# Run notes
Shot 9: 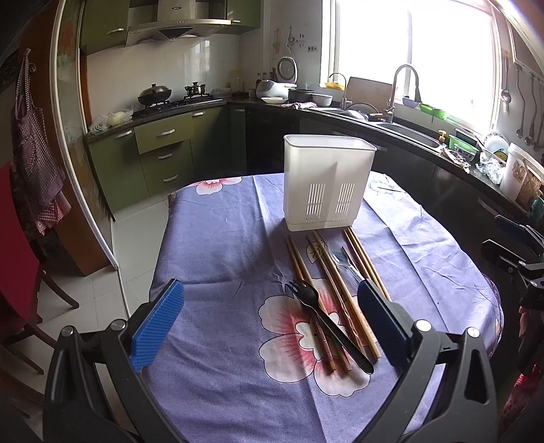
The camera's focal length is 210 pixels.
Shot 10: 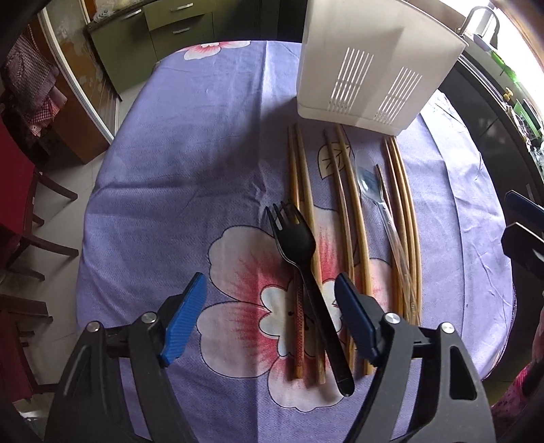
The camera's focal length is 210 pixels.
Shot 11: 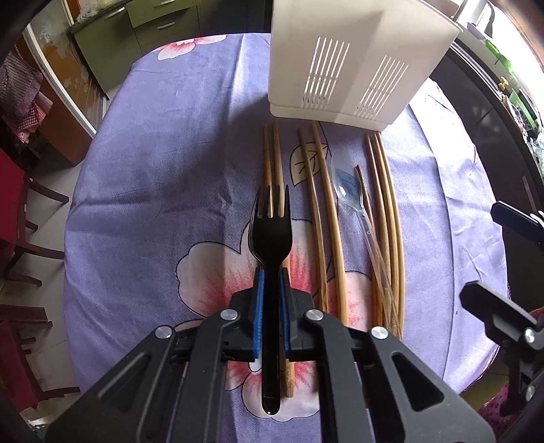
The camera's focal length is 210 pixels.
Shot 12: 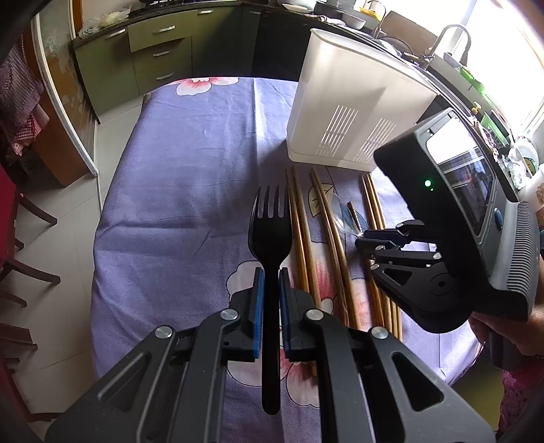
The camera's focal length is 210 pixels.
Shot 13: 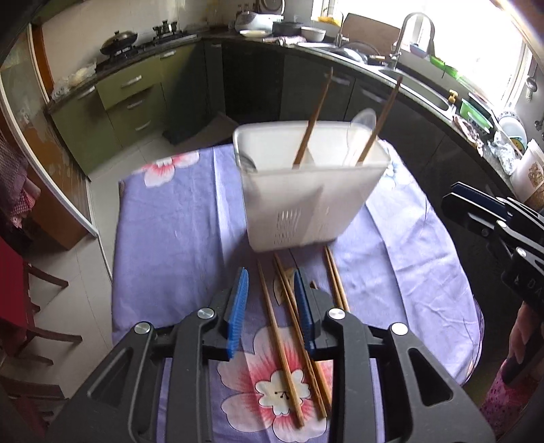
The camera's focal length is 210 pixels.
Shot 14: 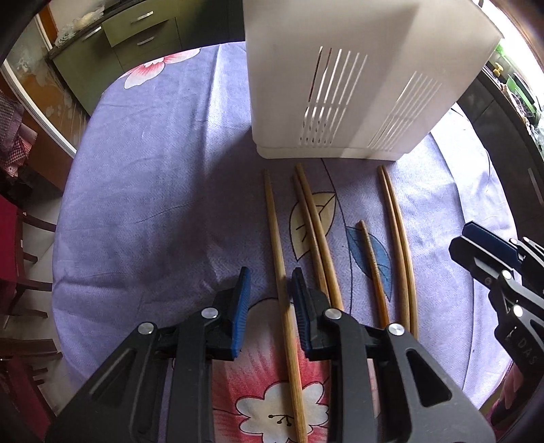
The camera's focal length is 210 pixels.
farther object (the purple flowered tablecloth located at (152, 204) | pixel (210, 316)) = purple flowered tablecloth located at (152, 204)
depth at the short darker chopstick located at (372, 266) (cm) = 13.1
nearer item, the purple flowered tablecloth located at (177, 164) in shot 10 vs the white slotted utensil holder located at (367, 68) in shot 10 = white slotted utensil holder
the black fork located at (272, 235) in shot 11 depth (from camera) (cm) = 13.3
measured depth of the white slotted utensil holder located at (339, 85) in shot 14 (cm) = 8.5
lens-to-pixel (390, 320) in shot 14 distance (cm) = 12.2
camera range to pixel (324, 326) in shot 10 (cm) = 12.6
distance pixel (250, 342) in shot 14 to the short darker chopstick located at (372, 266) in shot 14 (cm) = 9.6
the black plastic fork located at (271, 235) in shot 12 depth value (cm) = 13.1
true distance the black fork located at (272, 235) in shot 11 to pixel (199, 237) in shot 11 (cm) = 5.9
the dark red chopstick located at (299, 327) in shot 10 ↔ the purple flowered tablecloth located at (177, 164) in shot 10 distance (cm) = 17.5
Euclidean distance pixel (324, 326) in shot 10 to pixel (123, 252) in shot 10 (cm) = 17.3
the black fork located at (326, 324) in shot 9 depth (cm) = 22.7
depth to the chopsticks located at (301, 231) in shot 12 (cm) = 21.5
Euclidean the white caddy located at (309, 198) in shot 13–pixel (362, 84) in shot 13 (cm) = 74.9
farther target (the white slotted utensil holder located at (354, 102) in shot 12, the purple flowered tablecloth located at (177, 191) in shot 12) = purple flowered tablecloth
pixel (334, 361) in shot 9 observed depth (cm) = 19.6
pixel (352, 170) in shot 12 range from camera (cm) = 27.0
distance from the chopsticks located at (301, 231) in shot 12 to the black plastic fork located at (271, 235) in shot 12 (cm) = 9.0
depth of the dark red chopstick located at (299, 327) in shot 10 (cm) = 13.8
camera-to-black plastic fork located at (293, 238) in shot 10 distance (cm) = 14.6
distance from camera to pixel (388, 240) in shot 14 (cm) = 14.0
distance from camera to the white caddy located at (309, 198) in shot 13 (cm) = 19.0
